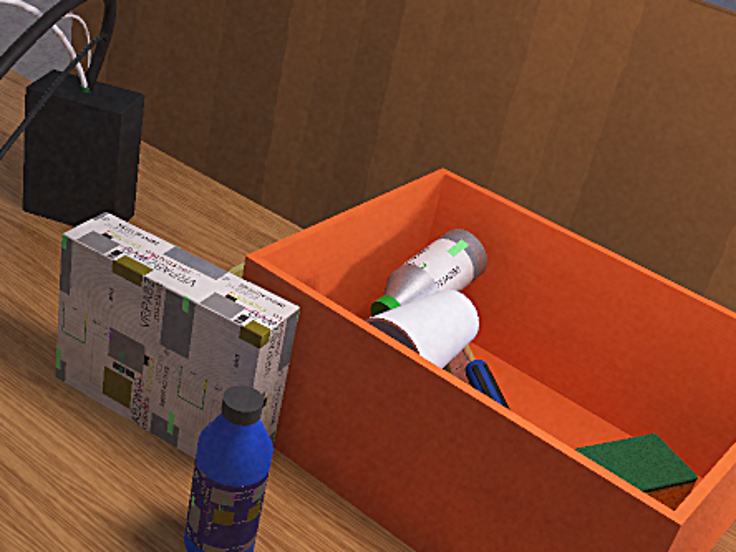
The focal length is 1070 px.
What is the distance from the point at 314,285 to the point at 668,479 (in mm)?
360

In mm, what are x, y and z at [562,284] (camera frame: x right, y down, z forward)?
(190, 8, 1069)

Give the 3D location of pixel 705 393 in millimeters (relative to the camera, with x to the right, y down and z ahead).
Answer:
(309, 108, 1014)

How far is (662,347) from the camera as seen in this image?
1025mm

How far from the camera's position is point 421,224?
112.4 centimetres

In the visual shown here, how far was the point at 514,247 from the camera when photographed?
3.573 ft

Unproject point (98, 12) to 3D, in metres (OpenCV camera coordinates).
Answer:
(-0.475, -0.466, 1.856)

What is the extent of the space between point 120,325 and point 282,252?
0.154 metres

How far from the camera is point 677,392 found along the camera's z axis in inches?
40.59

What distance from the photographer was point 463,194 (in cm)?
110.6

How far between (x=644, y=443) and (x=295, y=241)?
37.2 cm

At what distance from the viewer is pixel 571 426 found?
3.513 feet

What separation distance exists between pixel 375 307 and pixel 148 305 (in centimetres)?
23.5

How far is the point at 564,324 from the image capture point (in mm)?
1083

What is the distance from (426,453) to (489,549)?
87 millimetres

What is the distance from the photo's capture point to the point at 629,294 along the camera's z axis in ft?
3.373

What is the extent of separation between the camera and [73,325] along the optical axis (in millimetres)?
938
